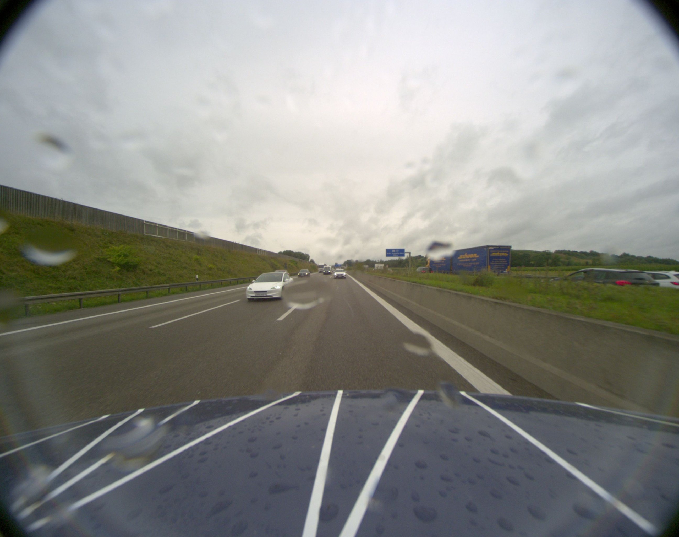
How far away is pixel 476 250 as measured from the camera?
2736 cm

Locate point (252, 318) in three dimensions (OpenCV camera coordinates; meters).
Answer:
(-3.09, 1.65, 8.35)

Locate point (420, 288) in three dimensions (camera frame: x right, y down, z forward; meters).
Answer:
(2.66, 0.59, 7.96)

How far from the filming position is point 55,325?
8064 millimetres

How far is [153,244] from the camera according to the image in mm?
28506

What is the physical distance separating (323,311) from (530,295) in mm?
6325

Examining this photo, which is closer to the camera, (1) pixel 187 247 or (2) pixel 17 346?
(2) pixel 17 346

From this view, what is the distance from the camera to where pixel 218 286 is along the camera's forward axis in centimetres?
2435

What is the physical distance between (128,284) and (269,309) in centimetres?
1616

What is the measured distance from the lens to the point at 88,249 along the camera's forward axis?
18859mm

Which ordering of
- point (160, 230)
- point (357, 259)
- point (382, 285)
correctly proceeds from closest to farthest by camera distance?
1. point (382, 285)
2. point (160, 230)
3. point (357, 259)

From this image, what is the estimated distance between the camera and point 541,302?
487cm

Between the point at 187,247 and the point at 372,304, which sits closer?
the point at 372,304

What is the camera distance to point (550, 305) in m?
4.41

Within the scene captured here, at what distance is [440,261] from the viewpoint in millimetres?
37124

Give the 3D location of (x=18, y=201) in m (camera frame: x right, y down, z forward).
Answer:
(-25.26, -5.47, 18.69)

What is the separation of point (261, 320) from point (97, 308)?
11537 millimetres

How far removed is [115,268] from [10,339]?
1594cm

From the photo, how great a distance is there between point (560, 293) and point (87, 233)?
32.5 metres

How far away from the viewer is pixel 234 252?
5161cm

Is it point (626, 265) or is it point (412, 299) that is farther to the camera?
point (626, 265)

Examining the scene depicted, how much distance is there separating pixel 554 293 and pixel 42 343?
12.0 meters

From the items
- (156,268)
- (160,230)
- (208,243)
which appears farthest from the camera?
(208,243)
